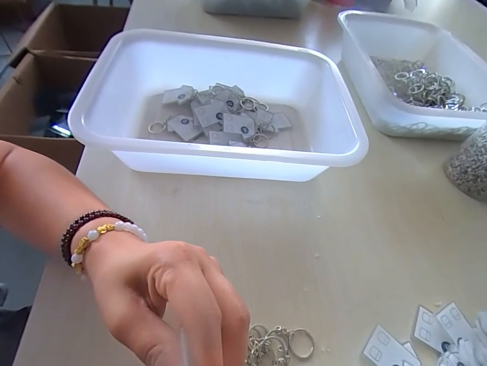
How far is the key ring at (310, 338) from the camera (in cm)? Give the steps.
Endpoints: (301, 328), (301, 360)
Physical size ≈ 3.0 cm
Size in pixels = 360 - 328 = 32 px
Focal length ≈ 270 px
Distance = focal length · physical size / size in pixels = 270 · 3.0 / 32 = 25.3 cm
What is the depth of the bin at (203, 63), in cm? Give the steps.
Endpoints: (69, 110), (365, 130)
Physical size ≈ 42.5 cm
Size in pixels = √((365 - 69)² + (130 - 110)²) = 297 px
Distance = focal length · physical size / size in pixels = 270 · 42.5 / 297 = 38.6 cm
